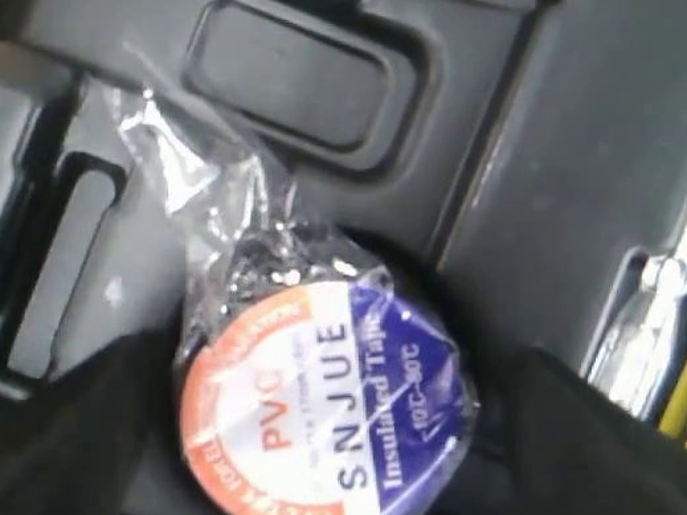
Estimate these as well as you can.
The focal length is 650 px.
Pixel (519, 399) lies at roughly 11.4 centimeters from the camera.
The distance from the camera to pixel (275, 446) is 11.5 centimeters.
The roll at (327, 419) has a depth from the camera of 11.5 centimeters.
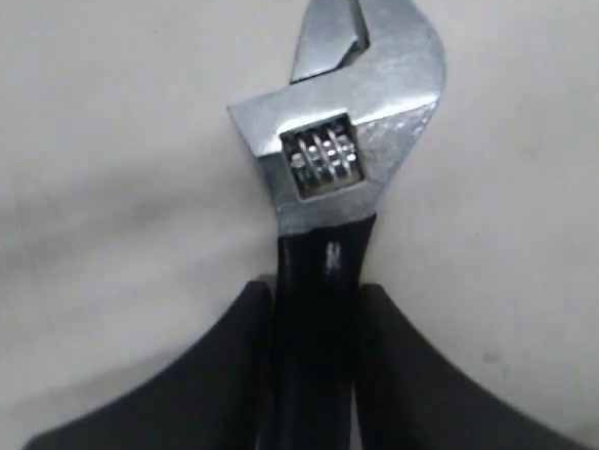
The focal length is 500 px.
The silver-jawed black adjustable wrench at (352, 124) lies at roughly 11.2 centimeters from the camera.
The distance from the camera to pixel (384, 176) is 11.3 centimeters.
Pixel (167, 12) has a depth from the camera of 11.6 centimeters.
